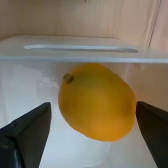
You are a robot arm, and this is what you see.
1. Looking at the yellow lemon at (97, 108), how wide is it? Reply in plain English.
The real width of the yellow lemon at (97, 108) is roughly 0.062 metres.
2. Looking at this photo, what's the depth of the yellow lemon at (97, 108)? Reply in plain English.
The yellow lemon at (97, 108) has a depth from the camera of 0.102 metres.
